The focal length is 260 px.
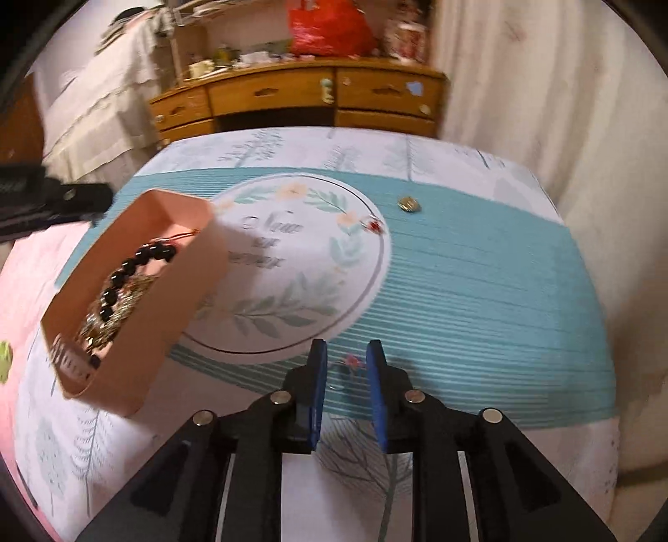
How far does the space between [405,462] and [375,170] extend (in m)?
0.313

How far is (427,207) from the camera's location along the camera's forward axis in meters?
0.261

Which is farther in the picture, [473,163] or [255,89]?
[255,89]

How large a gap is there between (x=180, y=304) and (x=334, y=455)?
0.150 m

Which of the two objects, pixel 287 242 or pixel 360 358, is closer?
pixel 360 358

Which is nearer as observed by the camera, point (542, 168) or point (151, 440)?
point (151, 440)

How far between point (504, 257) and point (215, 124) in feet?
4.337

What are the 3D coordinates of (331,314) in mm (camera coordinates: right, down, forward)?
(-8, 22, 188)

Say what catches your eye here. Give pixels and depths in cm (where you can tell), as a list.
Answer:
- gold brooch (409, 204): 25.8 cm
- pink stone (351, 360): 16.8 cm
- red-stoned ring (375, 225)

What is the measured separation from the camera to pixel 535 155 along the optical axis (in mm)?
335

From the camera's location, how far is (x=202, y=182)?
0.306 metres

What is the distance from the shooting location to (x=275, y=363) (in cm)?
16.5

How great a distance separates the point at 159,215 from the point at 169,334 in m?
0.151

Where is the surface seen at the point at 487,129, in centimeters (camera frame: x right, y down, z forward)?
(37.0, -39.5, 48.6)

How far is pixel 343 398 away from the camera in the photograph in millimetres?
153

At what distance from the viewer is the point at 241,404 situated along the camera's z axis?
148 mm

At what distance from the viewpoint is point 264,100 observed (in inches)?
33.91

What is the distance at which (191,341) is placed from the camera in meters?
0.170
